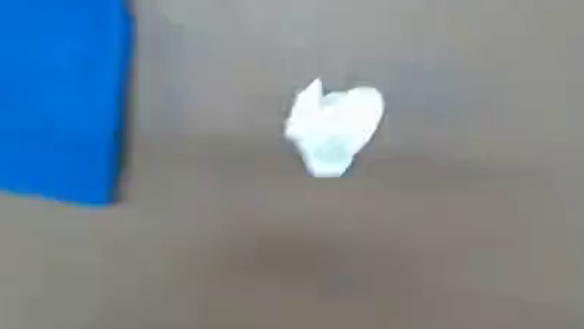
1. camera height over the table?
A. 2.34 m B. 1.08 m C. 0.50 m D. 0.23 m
C. 0.50 m
